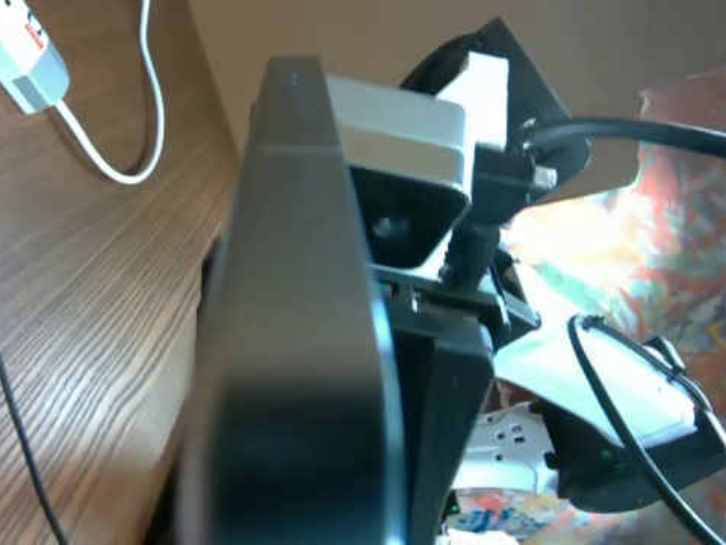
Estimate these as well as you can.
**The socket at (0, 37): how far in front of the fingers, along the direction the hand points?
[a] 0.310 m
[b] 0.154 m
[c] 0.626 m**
a

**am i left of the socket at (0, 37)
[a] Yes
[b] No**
b

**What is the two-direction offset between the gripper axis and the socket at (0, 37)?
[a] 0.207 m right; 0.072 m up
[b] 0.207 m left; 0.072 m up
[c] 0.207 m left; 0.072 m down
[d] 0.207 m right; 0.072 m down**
b

